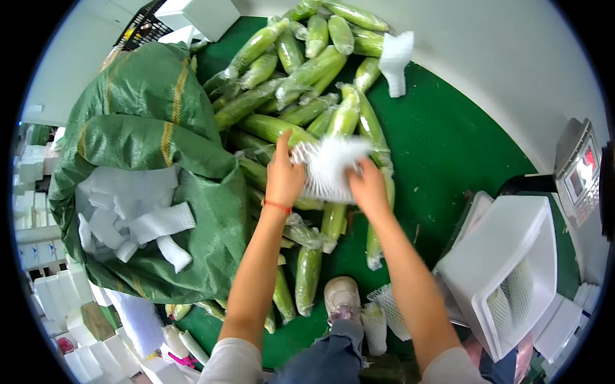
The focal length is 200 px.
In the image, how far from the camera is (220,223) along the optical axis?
0.319m

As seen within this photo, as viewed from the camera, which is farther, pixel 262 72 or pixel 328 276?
pixel 328 276

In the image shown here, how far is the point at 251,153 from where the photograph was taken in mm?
417

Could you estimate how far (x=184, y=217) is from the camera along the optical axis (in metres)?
0.432

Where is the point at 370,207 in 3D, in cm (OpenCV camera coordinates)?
(9.4, 2.6, 31.9)

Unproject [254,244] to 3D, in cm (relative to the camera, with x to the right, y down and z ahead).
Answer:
(-9.7, 8.5, 30.1)

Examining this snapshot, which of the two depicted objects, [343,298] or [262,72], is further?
[343,298]

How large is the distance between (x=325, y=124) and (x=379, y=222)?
0.261 metres

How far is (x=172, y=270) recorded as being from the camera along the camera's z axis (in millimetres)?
407

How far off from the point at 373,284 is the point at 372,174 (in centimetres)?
34.1

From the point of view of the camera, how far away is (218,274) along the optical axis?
39.0 centimetres

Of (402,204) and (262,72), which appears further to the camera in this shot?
(402,204)

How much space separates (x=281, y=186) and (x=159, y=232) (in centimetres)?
38.0

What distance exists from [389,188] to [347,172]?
144mm

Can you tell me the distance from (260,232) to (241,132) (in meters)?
0.281

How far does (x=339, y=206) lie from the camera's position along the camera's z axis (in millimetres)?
454

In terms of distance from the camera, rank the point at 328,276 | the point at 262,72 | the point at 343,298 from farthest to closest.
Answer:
the point at 328,276 → the point at 343,298 → the point at 262,72

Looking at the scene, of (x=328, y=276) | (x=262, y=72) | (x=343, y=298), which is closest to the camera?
(x=262, y=72)

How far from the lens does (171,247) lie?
41.6cm

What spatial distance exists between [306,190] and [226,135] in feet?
1.068

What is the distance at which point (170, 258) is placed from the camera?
1.373 feet

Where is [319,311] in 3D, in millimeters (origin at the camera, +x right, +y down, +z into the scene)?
(17, 355, 511)

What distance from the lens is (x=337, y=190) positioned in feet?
1.137
